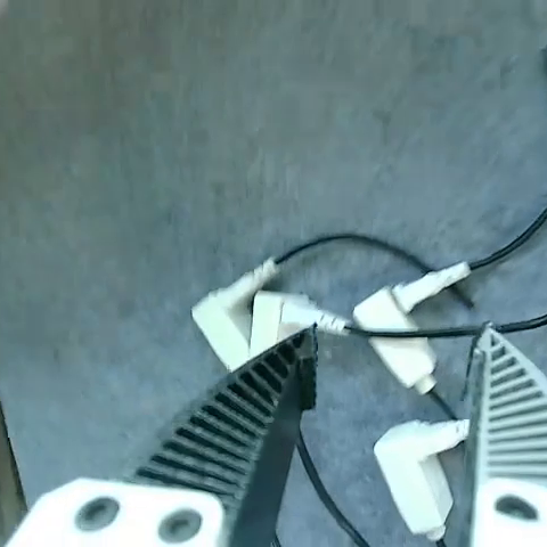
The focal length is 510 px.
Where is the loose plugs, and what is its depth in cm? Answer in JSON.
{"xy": [415, 478], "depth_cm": 26.2}
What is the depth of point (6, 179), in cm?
39.7
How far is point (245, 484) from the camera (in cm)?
8.5
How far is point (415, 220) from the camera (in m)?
0.277
